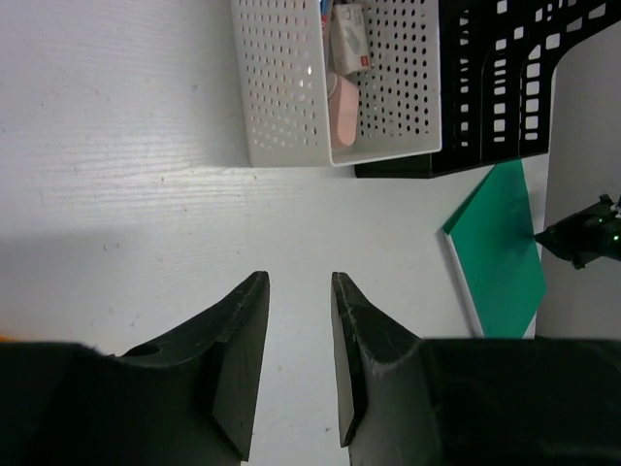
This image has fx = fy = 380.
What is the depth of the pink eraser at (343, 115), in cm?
32.5
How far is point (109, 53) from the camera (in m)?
0.237
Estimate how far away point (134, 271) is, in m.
0.264
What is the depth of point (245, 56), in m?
0.281
